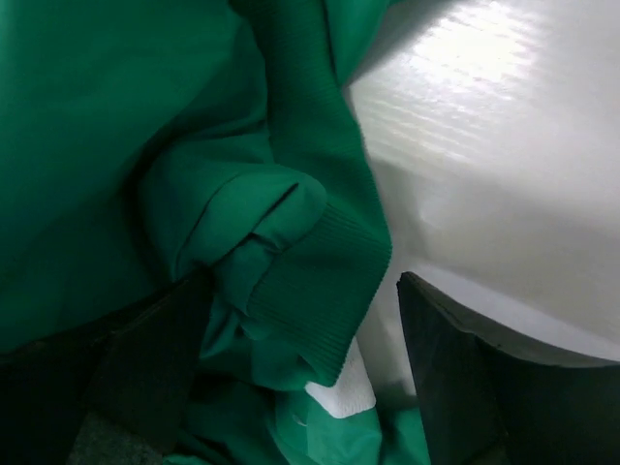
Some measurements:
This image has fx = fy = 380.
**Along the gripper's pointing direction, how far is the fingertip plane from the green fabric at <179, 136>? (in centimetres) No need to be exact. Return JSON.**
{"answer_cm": 3}

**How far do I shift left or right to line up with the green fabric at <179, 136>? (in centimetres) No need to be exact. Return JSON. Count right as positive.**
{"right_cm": -4}

